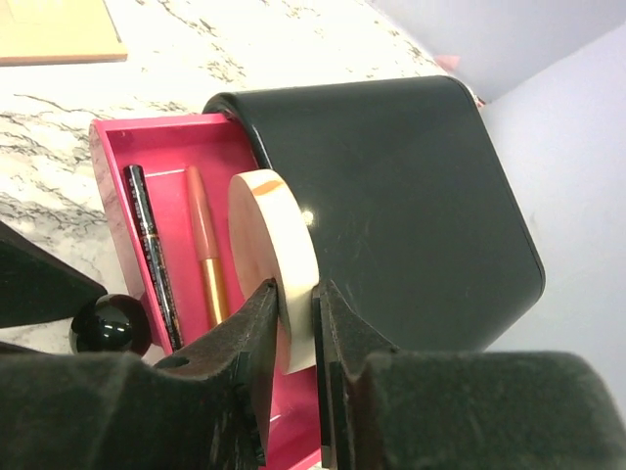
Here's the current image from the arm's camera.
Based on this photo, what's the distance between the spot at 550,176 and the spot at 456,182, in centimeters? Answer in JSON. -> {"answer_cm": 36.1}
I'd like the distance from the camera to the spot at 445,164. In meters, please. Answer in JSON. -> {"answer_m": 0.242}
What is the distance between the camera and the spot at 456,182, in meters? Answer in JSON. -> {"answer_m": 0.244}
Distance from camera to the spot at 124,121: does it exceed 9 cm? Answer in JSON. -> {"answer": true}
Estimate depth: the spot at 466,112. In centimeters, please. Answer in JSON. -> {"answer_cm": 27.1}
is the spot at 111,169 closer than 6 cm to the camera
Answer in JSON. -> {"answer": false}
